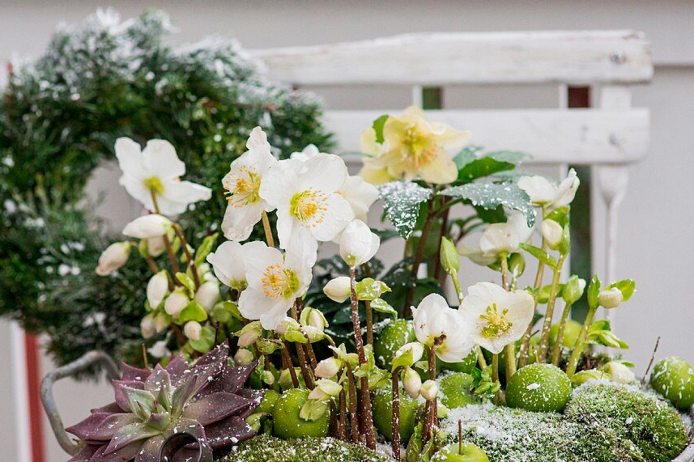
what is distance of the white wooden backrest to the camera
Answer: 107.3 centimetres
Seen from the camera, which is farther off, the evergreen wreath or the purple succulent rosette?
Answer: The evergreen wreath
